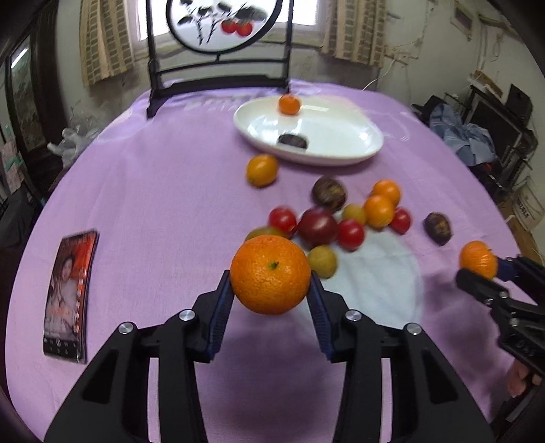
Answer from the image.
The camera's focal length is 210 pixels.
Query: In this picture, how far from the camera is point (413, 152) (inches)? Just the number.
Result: 13.5
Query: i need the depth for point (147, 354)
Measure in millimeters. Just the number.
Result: 61
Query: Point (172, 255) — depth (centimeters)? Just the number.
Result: 18.7
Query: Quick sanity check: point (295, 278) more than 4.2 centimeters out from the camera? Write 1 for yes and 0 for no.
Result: 1
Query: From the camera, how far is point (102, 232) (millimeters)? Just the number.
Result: 196
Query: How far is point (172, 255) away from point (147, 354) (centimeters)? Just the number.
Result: 13.6
